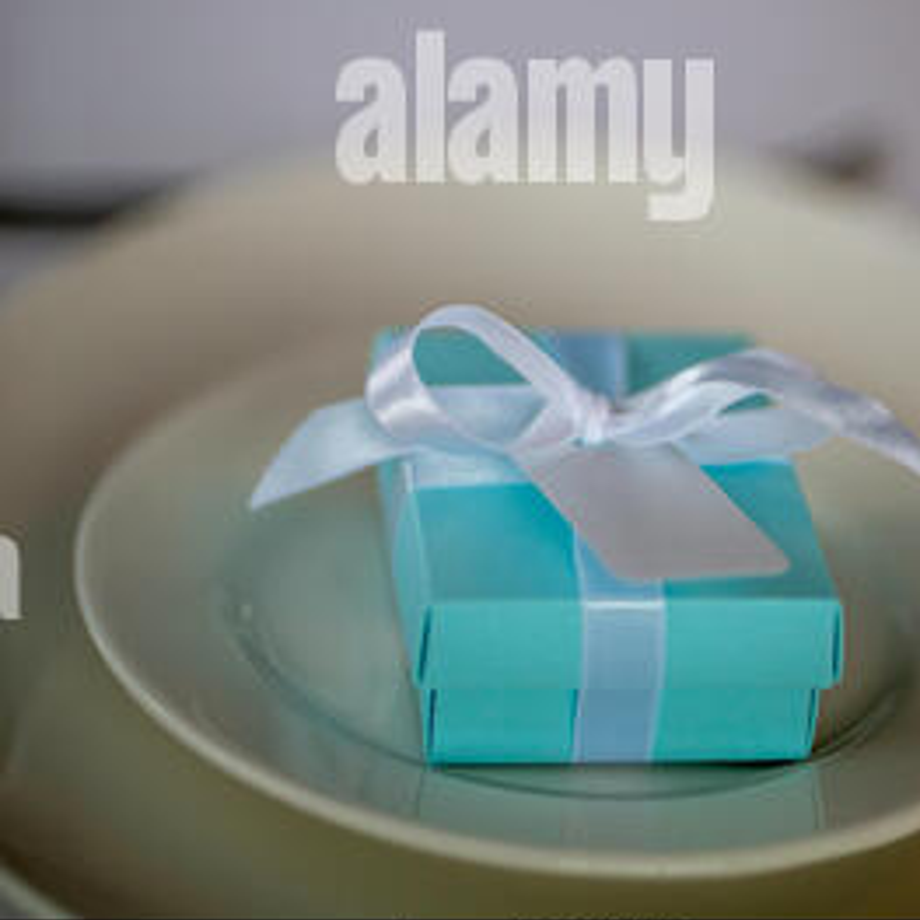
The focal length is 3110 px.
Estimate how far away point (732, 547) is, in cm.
45.7
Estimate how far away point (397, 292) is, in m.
0.605
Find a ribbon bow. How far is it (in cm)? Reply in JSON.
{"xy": [596, 446], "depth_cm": 48.1}
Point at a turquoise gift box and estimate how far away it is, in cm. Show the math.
Position in the image: (536, 606)
Opposite edges: (386, 522), (820, 690)
Size in pixels = sqrt((820 - 386)^2 + (690 - 522)^2) = 465 px
Physical size ≈ 6.8 cm
Distance from the camera = focal length * physical size / size in pixels = 3110 * 6.8 / 465 = 45.5 cm
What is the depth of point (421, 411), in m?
0.481
